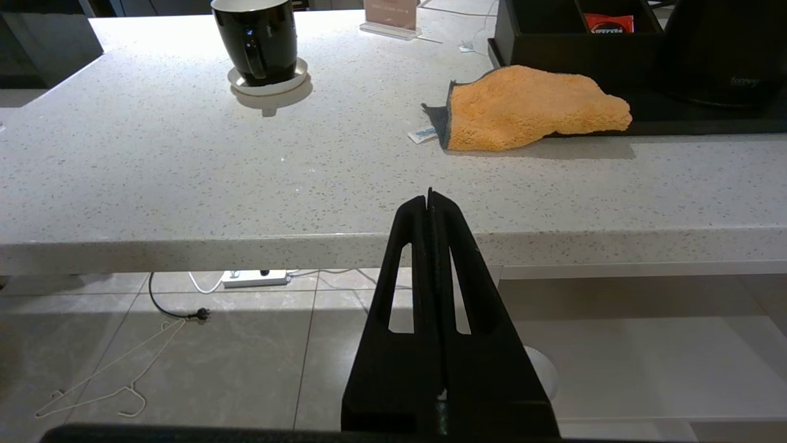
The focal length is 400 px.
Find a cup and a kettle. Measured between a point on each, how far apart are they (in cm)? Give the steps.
Cup: at (258, 39), depth ~ 44.5 cm
Kettle: at (716, 49), depth ~ 40.6 cm
Offset across the image ~ 49.0 cm
Depth offset = 44.5 - 40.6 = 3.9 cm
Total distance = sqrt(offset across the image**2 + depth offset**2) = sqrt(49.0**2 + 3.9**2) = 49.2 cm
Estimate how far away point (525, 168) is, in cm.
37.0
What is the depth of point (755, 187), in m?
0.34
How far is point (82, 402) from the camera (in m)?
1.08
